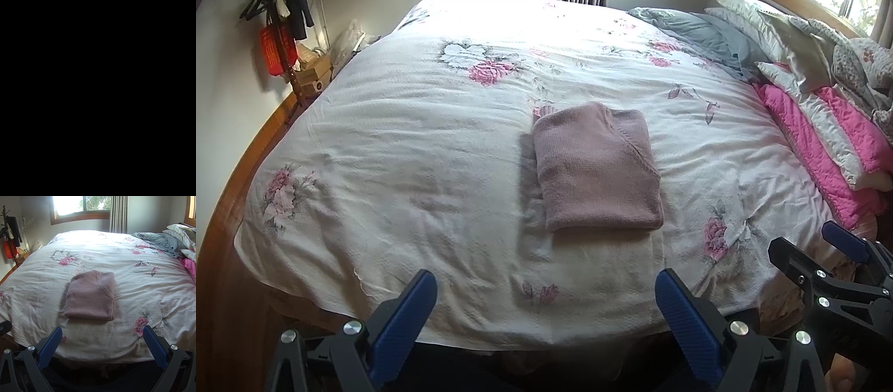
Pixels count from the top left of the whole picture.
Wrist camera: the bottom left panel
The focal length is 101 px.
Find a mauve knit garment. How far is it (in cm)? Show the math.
Location: (91, 295)
Edge pixels: (67, 292), (113, 296)
Size in the image = √((113 − 67)² + (296 − 292)²) = 46 px
Physical size ≈ 20.9 cm
Distance from the camera = focal length × physical size / size in the image = 101 × 20.9 / 46 = 45.9 cm
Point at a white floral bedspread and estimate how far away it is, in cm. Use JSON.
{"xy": [143, 290], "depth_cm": 49.5}
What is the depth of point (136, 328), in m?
0.386
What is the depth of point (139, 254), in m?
0.739
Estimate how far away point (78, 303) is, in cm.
41.3
